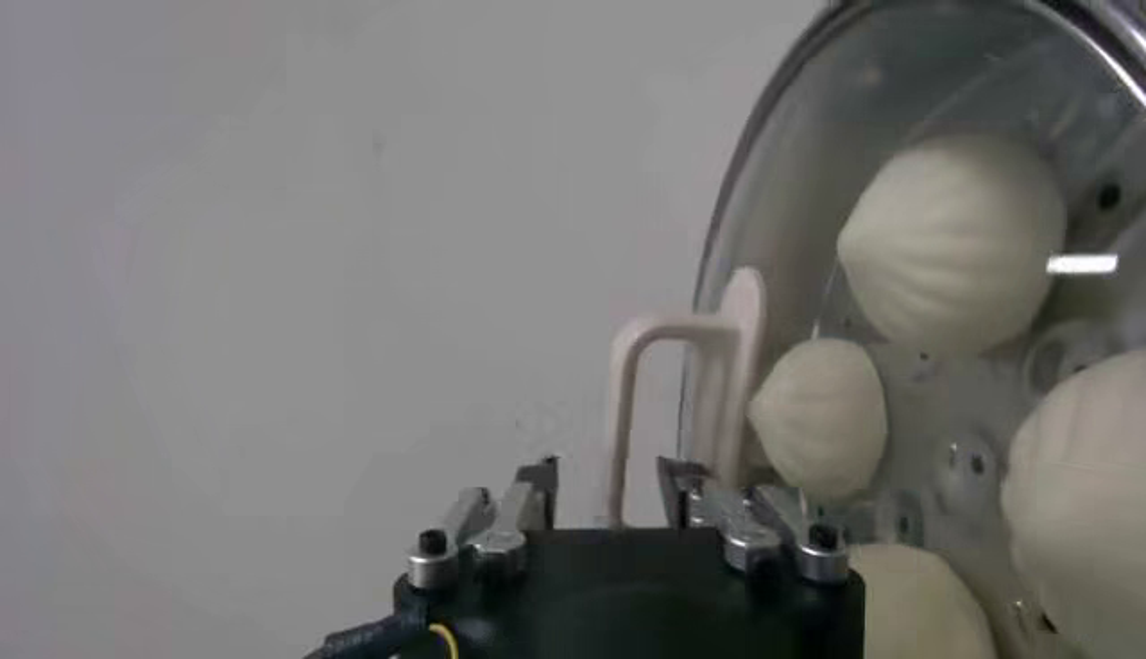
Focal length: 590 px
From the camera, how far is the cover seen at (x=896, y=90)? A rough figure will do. Roughly 23 cm.
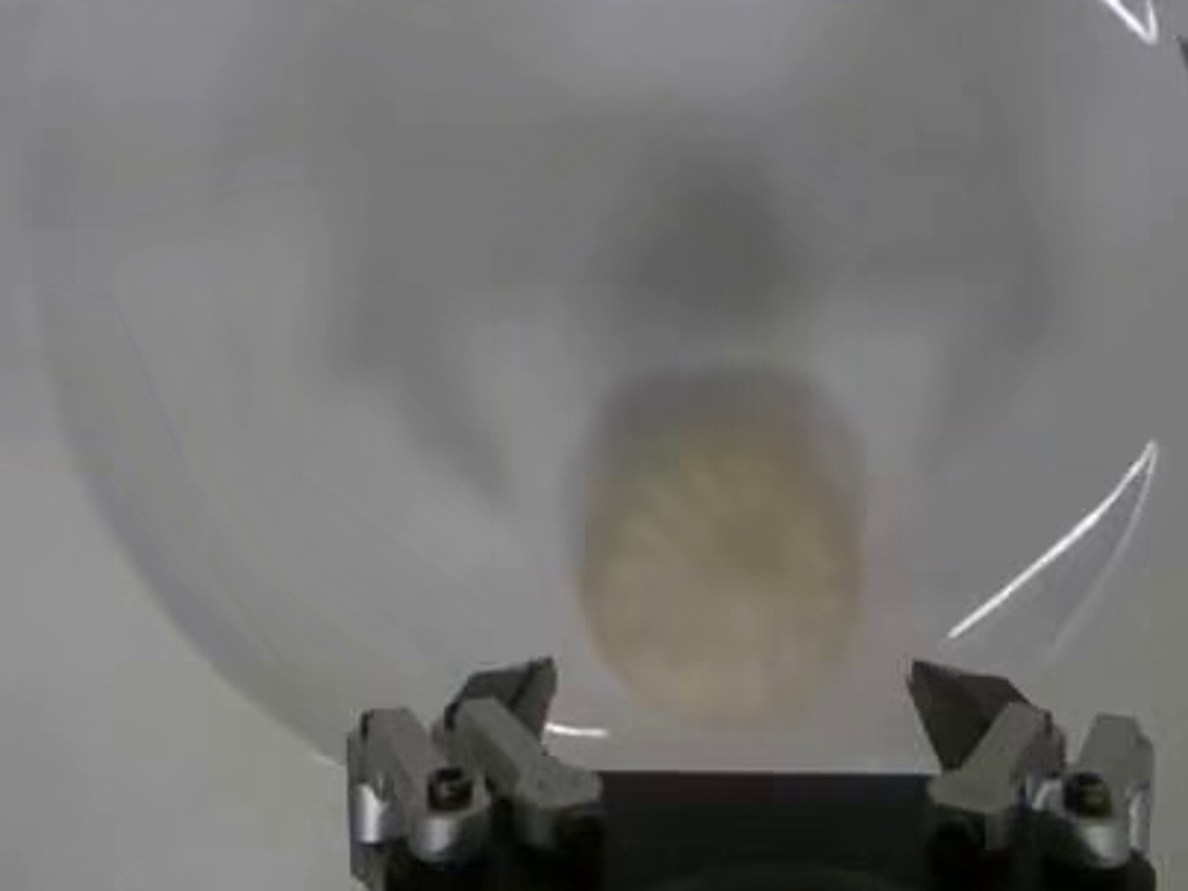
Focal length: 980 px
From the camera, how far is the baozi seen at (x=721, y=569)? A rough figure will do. Roughly 29 cm.
